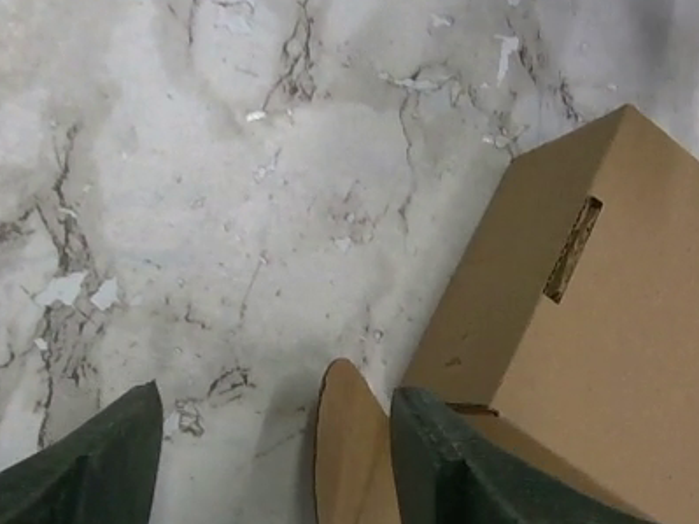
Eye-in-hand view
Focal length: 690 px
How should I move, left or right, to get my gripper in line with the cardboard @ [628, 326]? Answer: right
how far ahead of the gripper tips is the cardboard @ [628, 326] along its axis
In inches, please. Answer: 0.9
